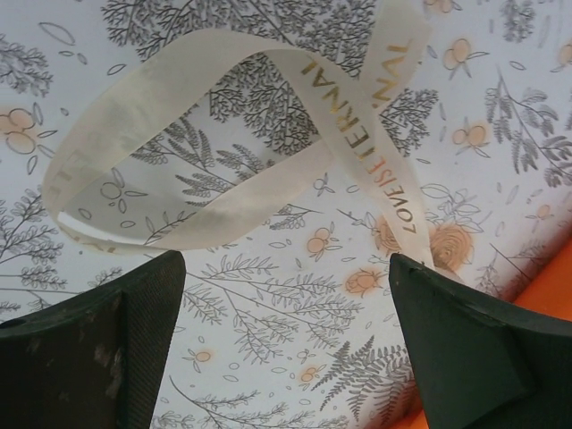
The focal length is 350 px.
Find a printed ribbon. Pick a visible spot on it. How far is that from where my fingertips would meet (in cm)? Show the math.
Where the fingertips would meet: at (285, 259), depth ~ 14.9 cm
Printed ribbon: at (139, 106), depth ~ 14.3 cm
Ahead = object depth - fingertip depth = 14.3 - 14.9 = -0.6 cm
Right of the fingertips ~ -6.0 cm
Down from the fingertips ~ -6.3 cm
Straight-line distance = sqrt(ahead**2 + right**2 + down**2) = sqrt((-0.6)**2 + (-6.0)**2 + (-6.3)**2) = 8.7 cm
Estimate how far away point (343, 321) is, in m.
0.231
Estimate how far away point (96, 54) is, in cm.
13.2
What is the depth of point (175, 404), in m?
0.225
